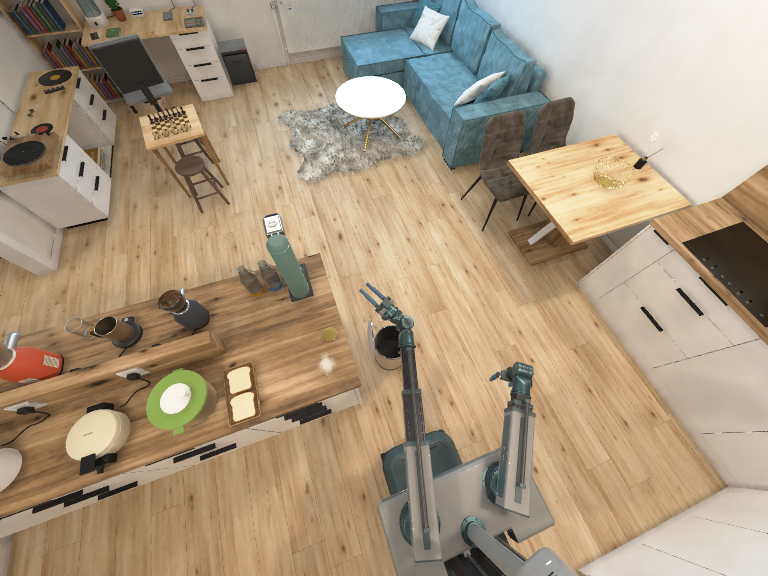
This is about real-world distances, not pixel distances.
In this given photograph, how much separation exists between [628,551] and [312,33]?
604.1 centimetres

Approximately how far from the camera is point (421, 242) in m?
2.920

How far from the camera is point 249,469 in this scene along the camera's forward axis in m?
2.012

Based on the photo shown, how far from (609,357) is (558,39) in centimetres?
295.2

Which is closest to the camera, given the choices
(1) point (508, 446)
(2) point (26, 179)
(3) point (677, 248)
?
(1) point (508, 446)

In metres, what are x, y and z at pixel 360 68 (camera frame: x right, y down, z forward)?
(-0.287, -2.681, 3.639)

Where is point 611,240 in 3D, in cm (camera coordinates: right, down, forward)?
(221.4, -46.2, 289.9)

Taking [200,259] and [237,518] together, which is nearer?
[237,518]

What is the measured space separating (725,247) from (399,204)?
2.425m

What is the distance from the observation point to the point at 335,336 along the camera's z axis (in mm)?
1514

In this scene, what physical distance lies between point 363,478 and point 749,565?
6.295ft

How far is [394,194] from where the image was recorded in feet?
10.524

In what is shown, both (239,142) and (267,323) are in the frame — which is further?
(239,142)

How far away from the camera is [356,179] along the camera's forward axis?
10.824 feet

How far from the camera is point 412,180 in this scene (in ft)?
10.864

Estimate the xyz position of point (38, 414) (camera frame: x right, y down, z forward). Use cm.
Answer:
(-153.9, 56.3, 132.7)

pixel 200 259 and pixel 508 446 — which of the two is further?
pixel 200 259

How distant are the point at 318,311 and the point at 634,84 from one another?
2992mm

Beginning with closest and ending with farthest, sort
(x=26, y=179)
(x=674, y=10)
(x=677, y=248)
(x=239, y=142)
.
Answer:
1. (x=677, y=248)
2. (x=674, y=10)
3. (x=26, y=179)
4. (x=239, y=142)

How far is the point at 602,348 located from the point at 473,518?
2053mm

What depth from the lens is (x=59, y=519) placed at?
1.866 metres

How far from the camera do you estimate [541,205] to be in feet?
7.179

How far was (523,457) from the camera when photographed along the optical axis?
3.347 feet
